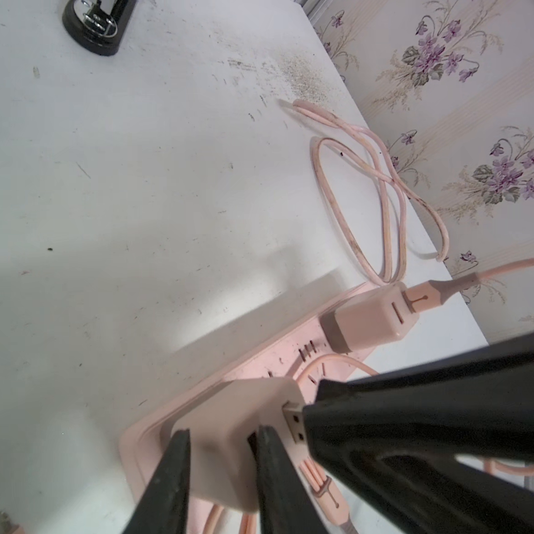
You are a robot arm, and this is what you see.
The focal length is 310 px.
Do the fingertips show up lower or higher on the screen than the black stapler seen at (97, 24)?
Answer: Lower
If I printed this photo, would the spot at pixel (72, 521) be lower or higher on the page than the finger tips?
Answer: Lower
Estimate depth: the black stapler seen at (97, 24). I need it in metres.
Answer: About 0.209 m
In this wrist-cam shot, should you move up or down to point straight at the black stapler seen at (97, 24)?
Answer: Up
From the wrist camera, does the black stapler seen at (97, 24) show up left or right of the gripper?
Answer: Left
